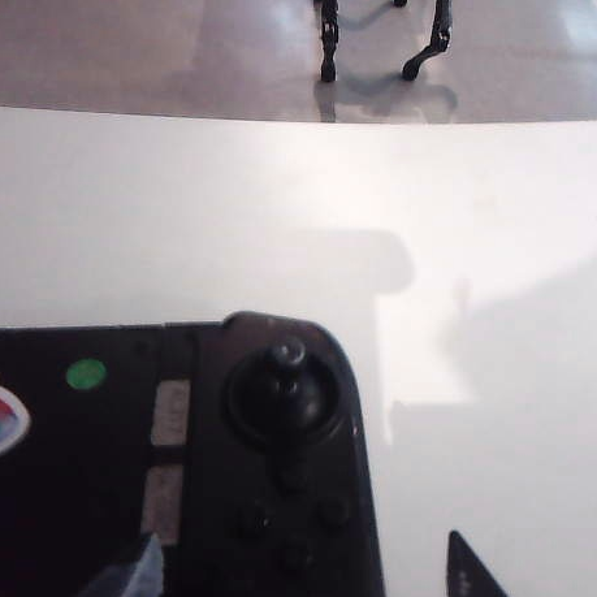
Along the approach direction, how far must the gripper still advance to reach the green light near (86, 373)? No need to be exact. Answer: Roughly 7cm.
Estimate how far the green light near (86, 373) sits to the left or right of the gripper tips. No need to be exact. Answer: 7cm to the left.
